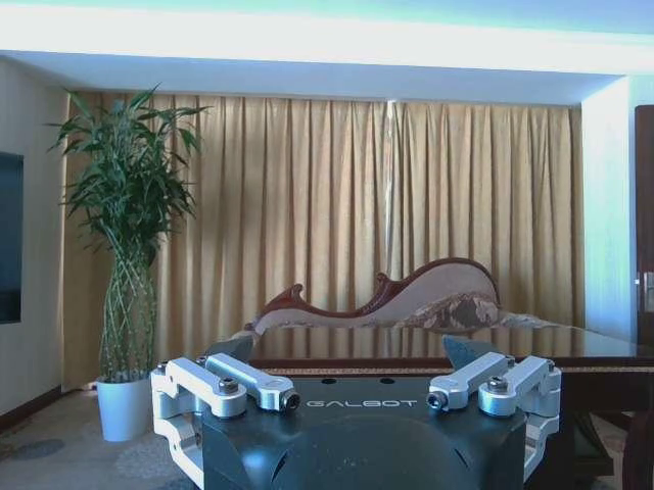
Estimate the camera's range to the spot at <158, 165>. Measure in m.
I'd say 2.50 m.
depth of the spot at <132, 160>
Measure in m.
Roughly 2.36 m from the viewpoint.
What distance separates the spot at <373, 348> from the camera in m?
Estimated at 1.17 m.
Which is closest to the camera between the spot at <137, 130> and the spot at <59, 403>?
Should be the spot at <137, 130>.
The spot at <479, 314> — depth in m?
It's about 2.42 m away.
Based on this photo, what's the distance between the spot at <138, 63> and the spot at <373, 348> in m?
Approximately 2.36 m.
